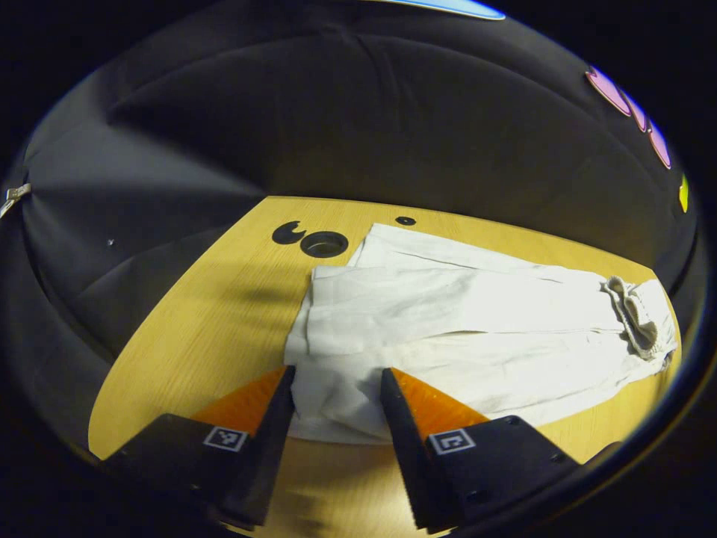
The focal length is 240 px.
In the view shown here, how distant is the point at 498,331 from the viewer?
0.526 feet

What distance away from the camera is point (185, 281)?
193mm

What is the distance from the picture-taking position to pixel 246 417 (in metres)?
0.073

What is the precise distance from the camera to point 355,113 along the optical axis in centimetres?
21.8

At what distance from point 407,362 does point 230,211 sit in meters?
0.377

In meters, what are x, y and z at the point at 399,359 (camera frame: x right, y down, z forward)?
(0.027, 0.066, 0.143)

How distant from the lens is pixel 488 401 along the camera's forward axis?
11.4 cm

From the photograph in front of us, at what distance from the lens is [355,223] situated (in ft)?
0.976

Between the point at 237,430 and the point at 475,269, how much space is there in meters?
0.229

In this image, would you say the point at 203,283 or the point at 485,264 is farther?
the point at 485,264

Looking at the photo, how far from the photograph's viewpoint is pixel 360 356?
0.144 meters

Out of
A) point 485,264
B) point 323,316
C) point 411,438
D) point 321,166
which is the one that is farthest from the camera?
point 321,166

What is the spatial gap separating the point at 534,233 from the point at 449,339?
1.013ft

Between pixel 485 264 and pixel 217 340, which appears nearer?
pixel 217 340

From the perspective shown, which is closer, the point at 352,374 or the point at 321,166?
the point at 352,374

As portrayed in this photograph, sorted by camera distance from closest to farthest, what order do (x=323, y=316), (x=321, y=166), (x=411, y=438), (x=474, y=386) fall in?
(x=411, y=438)
(x=474, y=386)
(x=323, y=316)
(x=321, y=166)

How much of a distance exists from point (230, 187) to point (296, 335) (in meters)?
0.308

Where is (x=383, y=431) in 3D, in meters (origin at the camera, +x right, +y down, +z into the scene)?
(0.015, 0.100, 0.102)

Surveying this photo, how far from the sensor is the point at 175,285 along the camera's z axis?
0.186 metres

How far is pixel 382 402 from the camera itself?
0.380 ft

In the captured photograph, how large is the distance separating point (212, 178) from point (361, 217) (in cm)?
24.7

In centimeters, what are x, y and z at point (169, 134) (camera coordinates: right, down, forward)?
(-27.7, -23.3, 21.5)

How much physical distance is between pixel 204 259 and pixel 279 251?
89 millimetres
